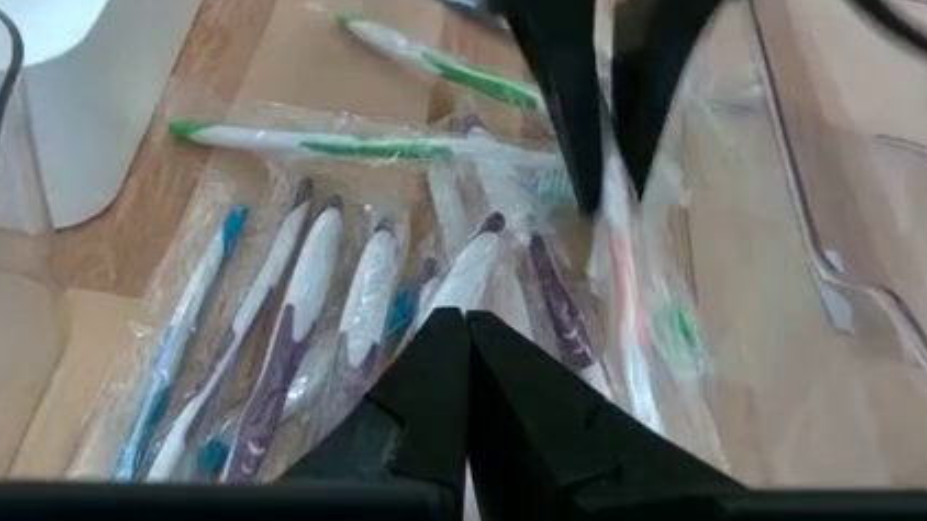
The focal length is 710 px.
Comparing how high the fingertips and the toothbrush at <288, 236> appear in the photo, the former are lower.
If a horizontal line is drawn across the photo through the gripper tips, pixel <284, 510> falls below it.
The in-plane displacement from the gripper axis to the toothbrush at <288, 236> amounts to 5.1 cm to the left and 4.3 cm down.
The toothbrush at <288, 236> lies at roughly 26.3 cm from the camera.
